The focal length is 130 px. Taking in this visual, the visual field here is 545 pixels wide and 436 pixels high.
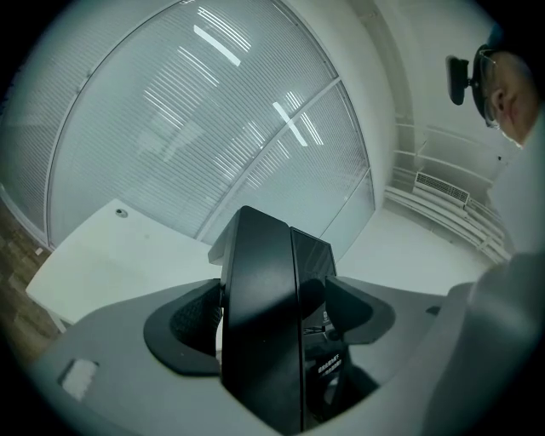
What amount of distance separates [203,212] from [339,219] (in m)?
1.406

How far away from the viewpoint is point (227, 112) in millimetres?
526

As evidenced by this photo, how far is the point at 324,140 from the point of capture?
890 mm

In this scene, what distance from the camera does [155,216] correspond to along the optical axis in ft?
1.833

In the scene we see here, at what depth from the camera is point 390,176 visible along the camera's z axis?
1.812 metres

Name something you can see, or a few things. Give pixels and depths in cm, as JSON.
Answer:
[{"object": "telephone", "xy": [268, 324], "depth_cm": 7.8}]

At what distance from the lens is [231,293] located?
0.077 metres

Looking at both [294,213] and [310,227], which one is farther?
[310,227]

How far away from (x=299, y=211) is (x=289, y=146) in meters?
0.519

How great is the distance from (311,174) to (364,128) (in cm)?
92.0

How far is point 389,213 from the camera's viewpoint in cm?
191.9

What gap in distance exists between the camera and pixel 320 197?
3.670ft

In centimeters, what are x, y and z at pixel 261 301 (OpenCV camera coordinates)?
(-0.9, 6.1, 8.4)

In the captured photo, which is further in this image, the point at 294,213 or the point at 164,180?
the point at 294,213

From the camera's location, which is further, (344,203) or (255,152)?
(344,203)

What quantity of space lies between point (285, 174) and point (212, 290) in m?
0.858

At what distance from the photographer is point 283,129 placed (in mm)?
699

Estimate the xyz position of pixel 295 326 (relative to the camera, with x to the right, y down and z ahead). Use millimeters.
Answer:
(19, 91, 87)
